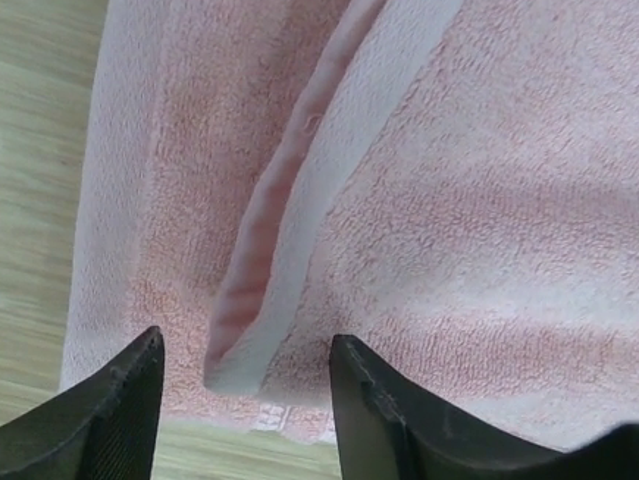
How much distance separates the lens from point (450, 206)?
0.532 feet

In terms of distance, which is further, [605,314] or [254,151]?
[605,314]

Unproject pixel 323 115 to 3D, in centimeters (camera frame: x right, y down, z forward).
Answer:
(0.1, -3.1, 14.8)

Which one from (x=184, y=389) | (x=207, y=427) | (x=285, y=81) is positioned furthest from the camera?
(x=207, y=427)

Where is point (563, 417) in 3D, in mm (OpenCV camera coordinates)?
(80, 59, 193)

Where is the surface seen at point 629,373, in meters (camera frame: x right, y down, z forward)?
(0.099, 0.043, 0.191)

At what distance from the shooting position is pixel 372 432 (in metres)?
0.097

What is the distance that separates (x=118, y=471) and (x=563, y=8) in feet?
0.483

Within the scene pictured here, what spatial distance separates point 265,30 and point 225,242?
0.058m

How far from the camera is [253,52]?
0.149 meters

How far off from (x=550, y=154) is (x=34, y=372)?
17.2 cm

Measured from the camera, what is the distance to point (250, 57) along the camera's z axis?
0.149 m

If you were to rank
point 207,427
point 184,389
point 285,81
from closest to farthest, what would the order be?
point 285,81 < point 184,389 < point 207,427

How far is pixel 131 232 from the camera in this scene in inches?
6.22

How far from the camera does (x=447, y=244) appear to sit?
0.164 metres

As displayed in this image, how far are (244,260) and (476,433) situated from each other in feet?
0.297

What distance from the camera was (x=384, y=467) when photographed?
8.9 centimetres

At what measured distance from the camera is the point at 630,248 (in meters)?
0.173

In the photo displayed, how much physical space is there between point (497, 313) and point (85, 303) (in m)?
0.121

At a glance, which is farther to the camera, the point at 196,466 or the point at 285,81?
the point at 196,466

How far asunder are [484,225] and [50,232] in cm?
12.5

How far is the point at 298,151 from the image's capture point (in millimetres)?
151
